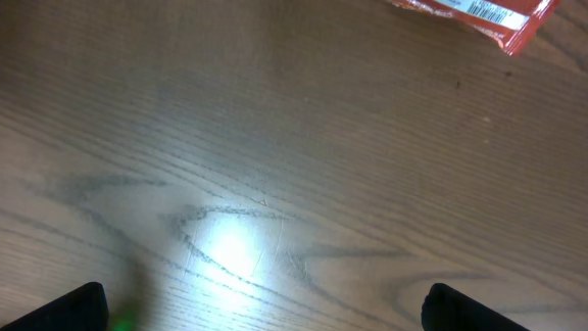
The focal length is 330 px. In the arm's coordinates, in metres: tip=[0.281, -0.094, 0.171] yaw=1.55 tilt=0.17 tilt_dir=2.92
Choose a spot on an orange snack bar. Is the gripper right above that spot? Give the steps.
Orange snack bar: at (471, 15)
Spot straight below the gripper: (254, 162)
Gap right in the image ≈ 0.143 m
Gap up in the image ≈ 0.106 m
Image right, in the arm's axes = (cos(yaw), sin(yaw)) = (cos(1.55), sin(1.55)) = (0.021, 1.000)
Image up, in the arm's axes = (-sin(yaw), cos(yaw)) = (-1.000, 0.021)
Move = gap right · image right + gap up · image up = 0.143 · (0.021, 1.000) + 0.106 · (-1.000, 0.021) = (-0.103, 0.145) m
Goal = tip + move = (0.281, -0.094) + (-0.103, 0.145) = (0.178, 0.051) m
Distance to move = √((-0.103)² + 0.145²) = 0.178 m
Lined up (within 0.02 m)? 0.178 ≥ 0.02, so no
